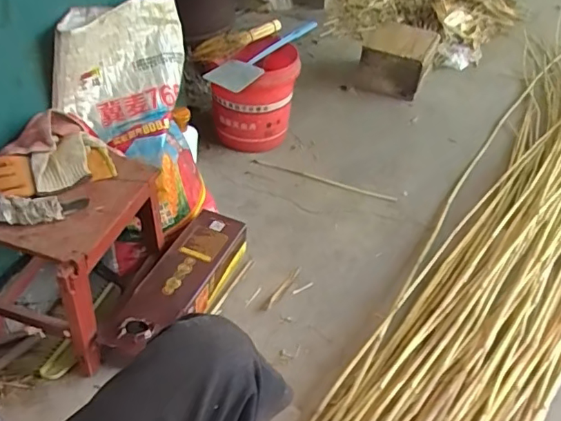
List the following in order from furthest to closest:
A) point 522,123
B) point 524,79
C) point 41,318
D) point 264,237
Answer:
1. point 524,79
2. point 522,123
3. point 264,237
4. point 41,318

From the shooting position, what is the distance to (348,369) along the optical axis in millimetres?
1004

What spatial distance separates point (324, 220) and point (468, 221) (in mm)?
349

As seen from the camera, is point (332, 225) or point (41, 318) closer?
point (41, 318)

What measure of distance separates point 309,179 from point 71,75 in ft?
2.197

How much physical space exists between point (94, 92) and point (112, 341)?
1.722 ft

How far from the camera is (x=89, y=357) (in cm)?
94.3

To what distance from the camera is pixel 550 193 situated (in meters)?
1.318

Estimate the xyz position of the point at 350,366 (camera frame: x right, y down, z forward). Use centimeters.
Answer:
(13.7, 30.2, 100.9)

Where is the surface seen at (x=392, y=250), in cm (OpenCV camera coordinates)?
(27.2, 9.8, 126.7)

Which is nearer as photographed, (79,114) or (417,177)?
(79,114)

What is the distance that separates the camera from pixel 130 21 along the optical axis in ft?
3.737

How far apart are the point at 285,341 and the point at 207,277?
21.5 centimetres

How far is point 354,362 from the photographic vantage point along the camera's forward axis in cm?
100.9

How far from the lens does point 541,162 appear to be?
1458 mm

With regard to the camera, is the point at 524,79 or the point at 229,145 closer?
the point at 229,145

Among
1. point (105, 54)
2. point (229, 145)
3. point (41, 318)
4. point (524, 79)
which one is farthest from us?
point (524, 79)

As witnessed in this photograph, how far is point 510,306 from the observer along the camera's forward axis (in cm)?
106.7

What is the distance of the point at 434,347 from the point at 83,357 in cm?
66.0

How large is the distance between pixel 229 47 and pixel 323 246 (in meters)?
0.589

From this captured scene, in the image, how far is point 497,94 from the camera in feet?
6.153

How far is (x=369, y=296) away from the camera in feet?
3.810

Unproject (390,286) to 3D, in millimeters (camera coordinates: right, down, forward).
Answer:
(248, 170, 1173)
